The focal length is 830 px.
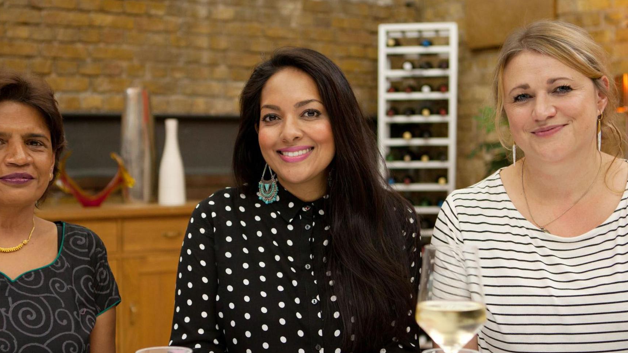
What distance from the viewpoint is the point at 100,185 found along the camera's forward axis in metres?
5.31

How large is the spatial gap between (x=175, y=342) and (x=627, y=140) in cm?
128

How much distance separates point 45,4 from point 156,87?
0.88 m

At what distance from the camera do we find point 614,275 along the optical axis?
1.89 meters

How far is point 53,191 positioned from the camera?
16.7ft

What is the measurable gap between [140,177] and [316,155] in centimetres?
303

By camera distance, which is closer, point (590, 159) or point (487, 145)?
point (590, 159)

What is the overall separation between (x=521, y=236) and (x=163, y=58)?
13.2ft

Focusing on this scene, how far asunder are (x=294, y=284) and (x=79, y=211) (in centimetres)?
267

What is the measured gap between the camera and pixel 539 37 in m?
2.00

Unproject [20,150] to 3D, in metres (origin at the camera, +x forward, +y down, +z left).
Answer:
(2.02, -0.06, 0.72)

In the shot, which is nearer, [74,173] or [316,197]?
[316,197]

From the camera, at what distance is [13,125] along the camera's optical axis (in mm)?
2038

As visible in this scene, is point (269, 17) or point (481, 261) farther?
point (269, 17)

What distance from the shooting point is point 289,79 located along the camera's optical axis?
215 centimetres

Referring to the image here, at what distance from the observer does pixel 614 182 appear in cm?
205

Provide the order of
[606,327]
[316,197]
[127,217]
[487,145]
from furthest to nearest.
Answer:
[487,145] > [127,217] > [316,197] > [606,327]

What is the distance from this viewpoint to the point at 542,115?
6.34 ft

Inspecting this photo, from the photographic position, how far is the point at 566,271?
74.9 inches

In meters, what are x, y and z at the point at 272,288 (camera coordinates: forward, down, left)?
(2.05, 0.28, 0.10)

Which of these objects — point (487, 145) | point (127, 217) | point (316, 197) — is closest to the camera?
point (316, 197)

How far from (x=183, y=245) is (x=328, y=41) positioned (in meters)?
4.37

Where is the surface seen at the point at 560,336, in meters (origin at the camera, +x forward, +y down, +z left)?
(1.85, 0.35, -0.54)
